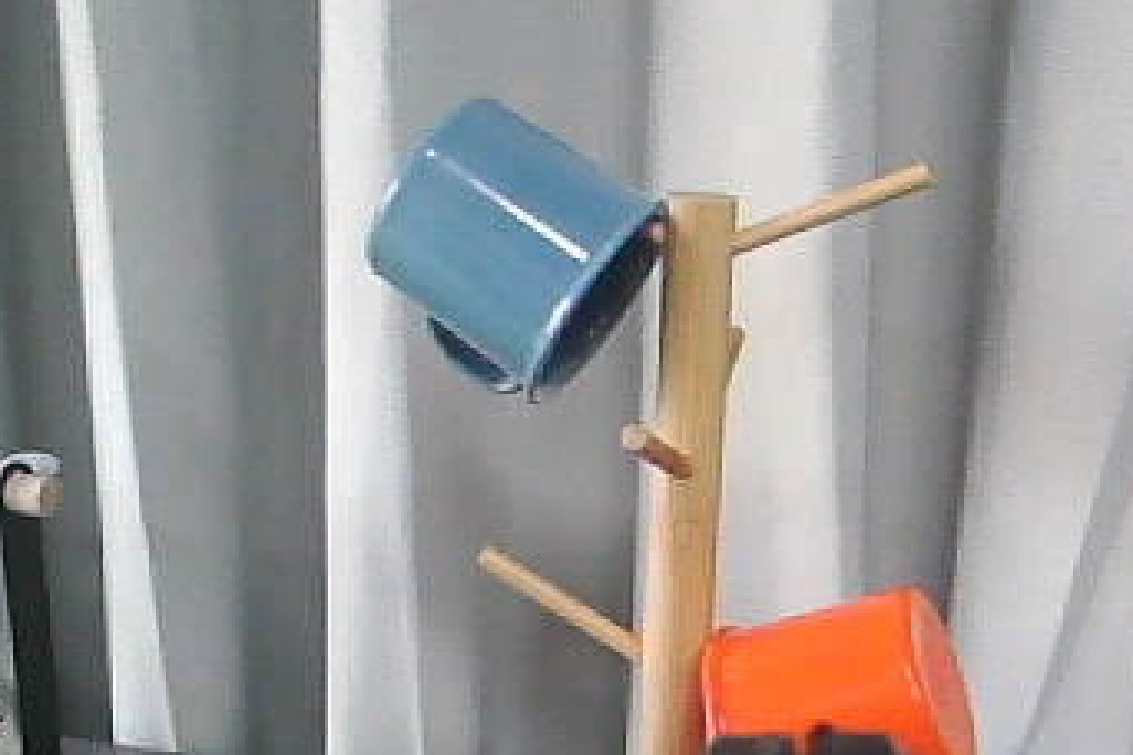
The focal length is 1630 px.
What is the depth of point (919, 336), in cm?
64.3
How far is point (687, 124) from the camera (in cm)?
62.2
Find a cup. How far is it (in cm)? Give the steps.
Location: (508, 233)
Edge pixels: (398, 178), (613, 321)
Size in pixels = √((613 - 398)² + (321 - 178)²) = 258 px
Real size ≈ 7.7 cm
Distance from the camera = focal length · real size / size in pixels = 1630 · 7.7 / 258 = 48.6 cm
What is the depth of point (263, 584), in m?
0.74
